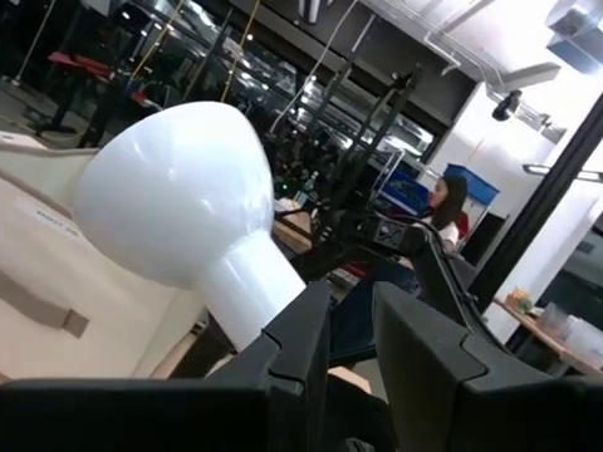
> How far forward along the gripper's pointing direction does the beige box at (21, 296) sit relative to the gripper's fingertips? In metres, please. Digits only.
0.279
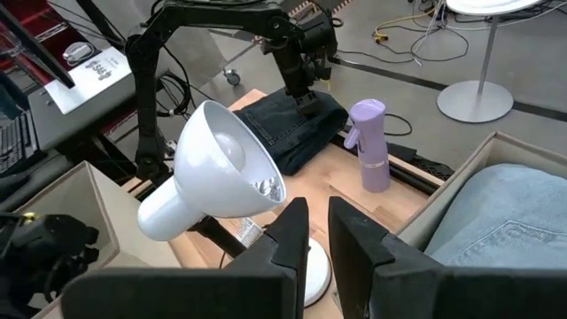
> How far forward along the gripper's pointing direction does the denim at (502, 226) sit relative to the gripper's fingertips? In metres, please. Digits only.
0.150
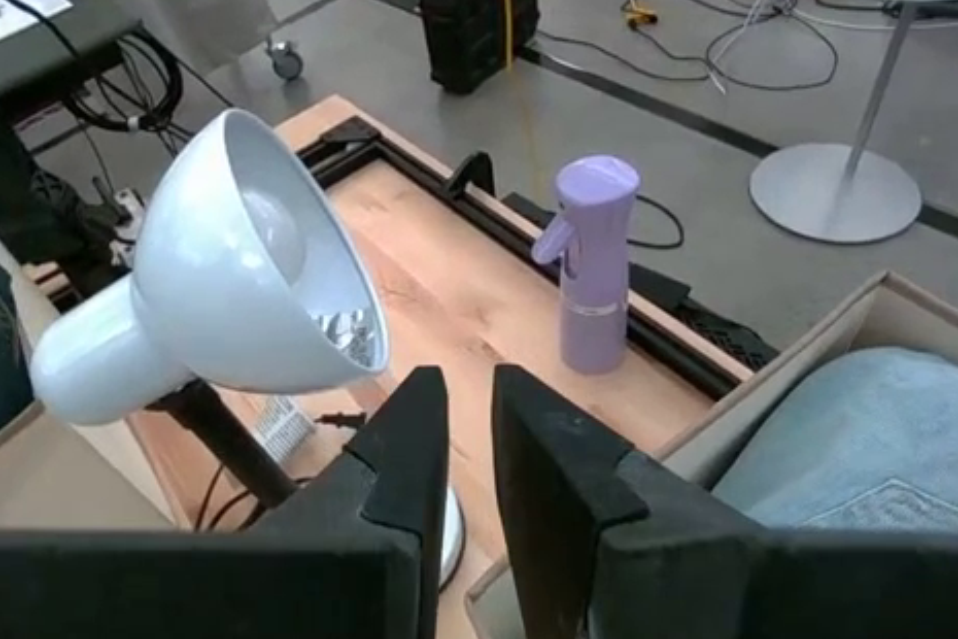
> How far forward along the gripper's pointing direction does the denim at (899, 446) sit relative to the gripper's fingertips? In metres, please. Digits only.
0.156
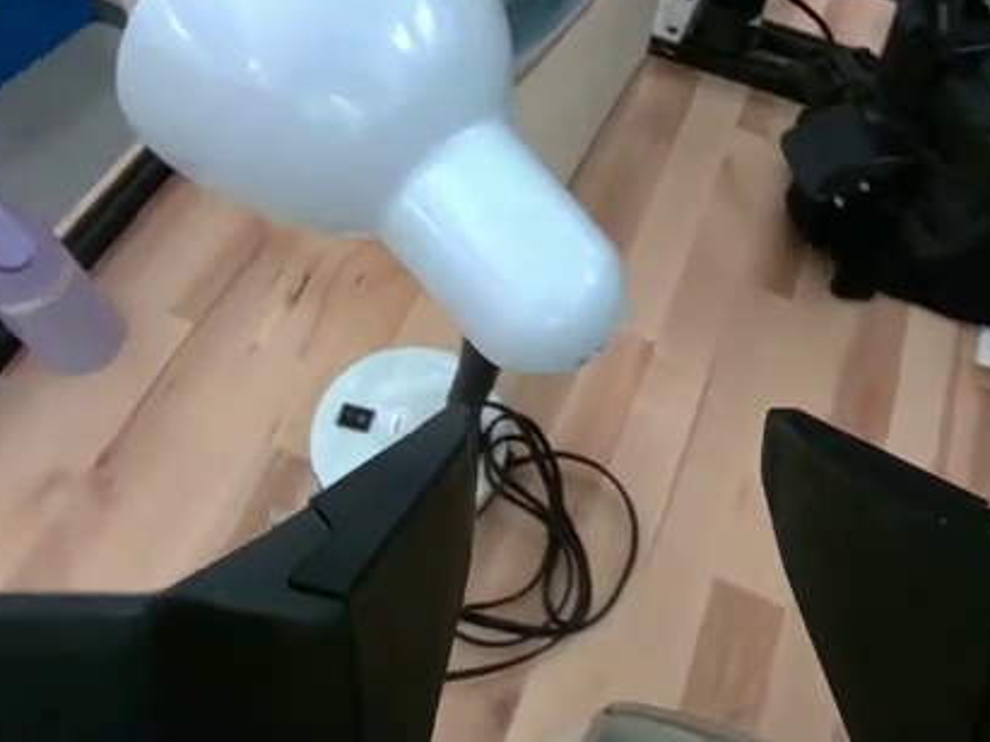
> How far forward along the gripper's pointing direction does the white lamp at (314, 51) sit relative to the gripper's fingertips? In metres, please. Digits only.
0.124
